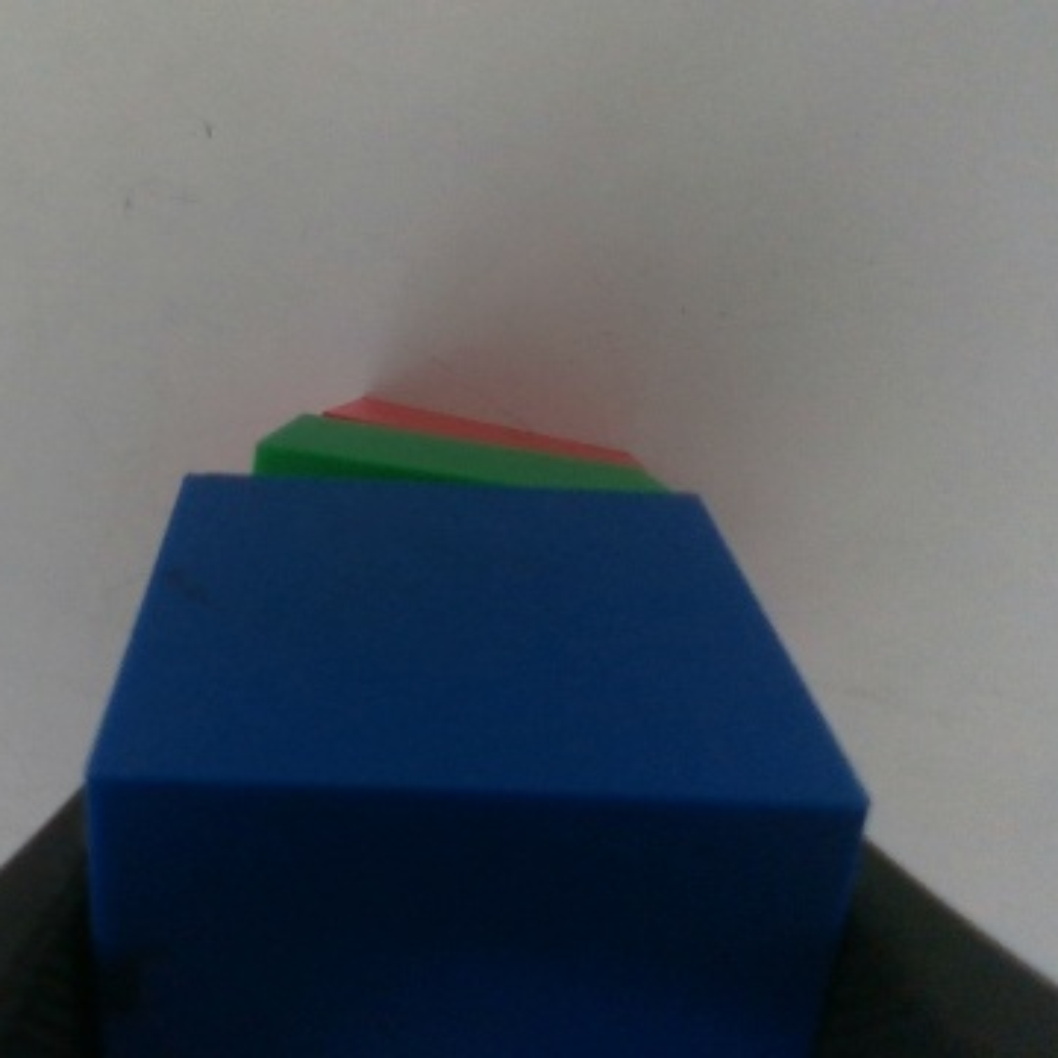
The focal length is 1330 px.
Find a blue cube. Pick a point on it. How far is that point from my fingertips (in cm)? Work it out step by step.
Where the fingertips would meet: at (436, 880), depth ≈ 11.9 cm
Blue cube: at (471, 733), depth ≈ 8.9 cm
Ahead = object depth - fingertip depth = 8.9 - 11.9 = -3.0 cm
Right of the fingertips ≈ 0.1 cm
Down from the fingertips ≈ -1.8 cm
Total distance = √(ahead² + right² + down²) = √((-3.0)² + 0.1² + (-1.8)²) = 3.5 cm
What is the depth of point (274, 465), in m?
0.135
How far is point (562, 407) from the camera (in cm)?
23.6
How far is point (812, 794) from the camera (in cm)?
8.6
